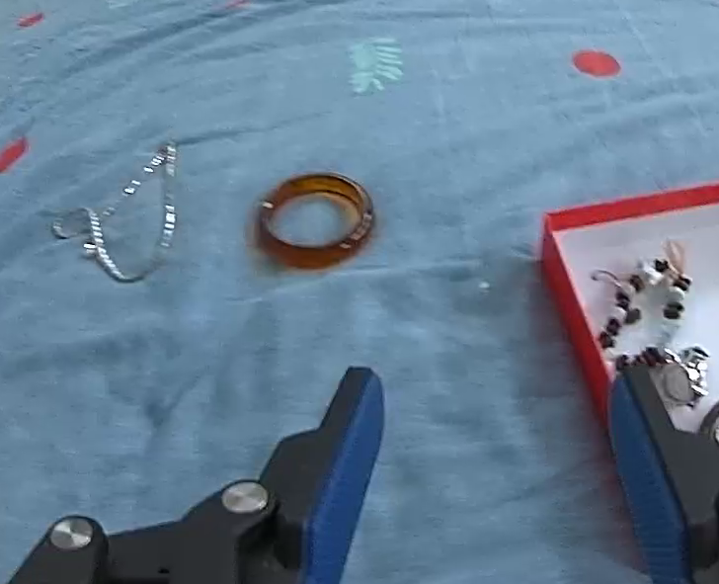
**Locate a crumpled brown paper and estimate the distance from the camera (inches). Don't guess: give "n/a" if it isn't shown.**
n/a

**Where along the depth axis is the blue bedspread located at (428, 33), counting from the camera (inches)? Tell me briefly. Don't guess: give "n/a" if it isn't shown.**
The blue bedspread located at (428, 33) appears at a camera distance of 21.9 inches.

